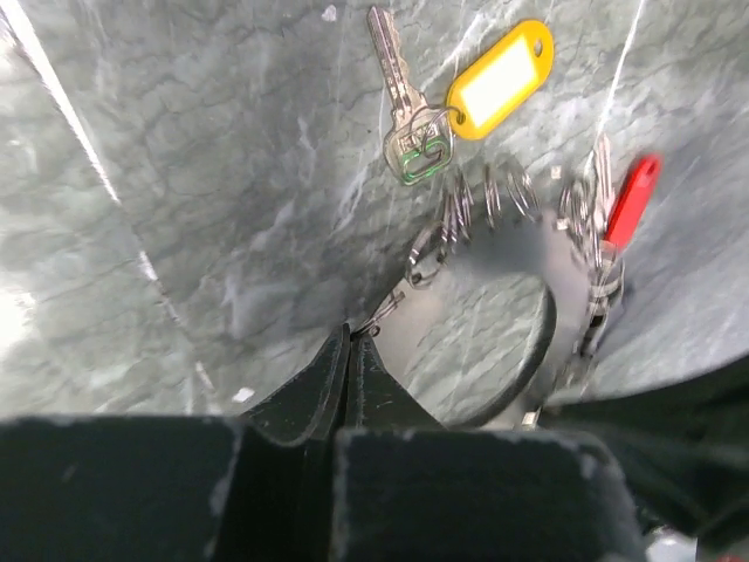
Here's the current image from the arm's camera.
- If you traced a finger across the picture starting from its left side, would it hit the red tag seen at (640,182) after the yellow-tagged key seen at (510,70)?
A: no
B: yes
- B
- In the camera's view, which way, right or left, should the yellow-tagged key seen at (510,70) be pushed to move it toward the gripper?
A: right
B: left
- B
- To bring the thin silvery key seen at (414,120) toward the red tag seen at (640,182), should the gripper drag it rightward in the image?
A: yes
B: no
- A
